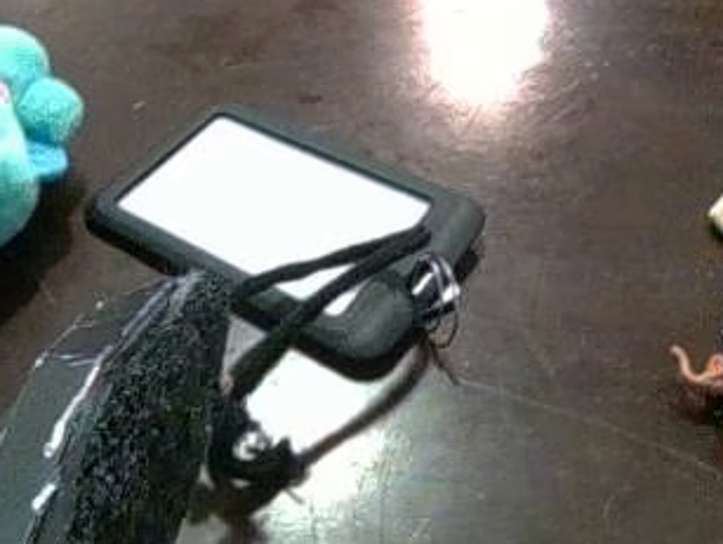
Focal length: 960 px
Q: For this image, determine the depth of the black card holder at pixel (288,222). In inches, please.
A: 10.9 inches
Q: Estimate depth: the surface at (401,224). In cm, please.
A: 27.6 centimeters
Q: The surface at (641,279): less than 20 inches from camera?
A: Yes
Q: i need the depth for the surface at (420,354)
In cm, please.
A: 25.4 centimeters
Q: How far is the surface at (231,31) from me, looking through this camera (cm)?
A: 35.4 centimeters
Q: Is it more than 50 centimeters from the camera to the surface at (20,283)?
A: No
